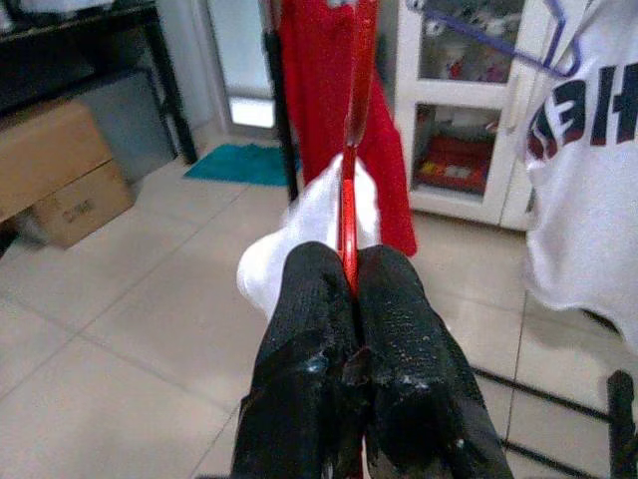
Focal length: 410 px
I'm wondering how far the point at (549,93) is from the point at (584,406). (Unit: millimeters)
My estimate is 659mm.
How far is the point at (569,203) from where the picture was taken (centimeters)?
I'd estimate 56.2cm.
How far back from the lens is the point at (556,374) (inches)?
About 34.7in from the camera.
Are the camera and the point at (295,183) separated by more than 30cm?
yes
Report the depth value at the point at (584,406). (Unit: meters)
Around 0.822m.
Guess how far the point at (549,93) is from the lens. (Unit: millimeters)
The point at (549,93) sits about 524mm away.
